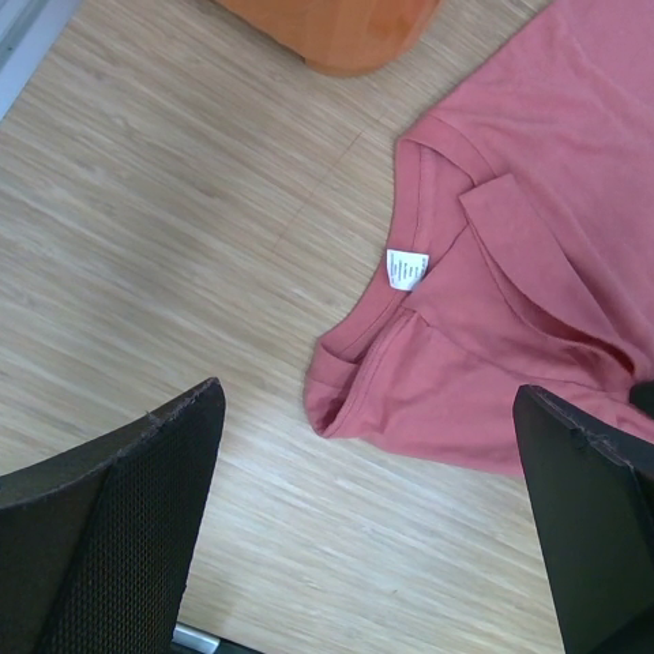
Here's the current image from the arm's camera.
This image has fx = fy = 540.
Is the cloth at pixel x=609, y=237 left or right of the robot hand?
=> Right for the cloth.
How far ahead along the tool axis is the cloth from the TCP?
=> That'd be 236 millimeters.
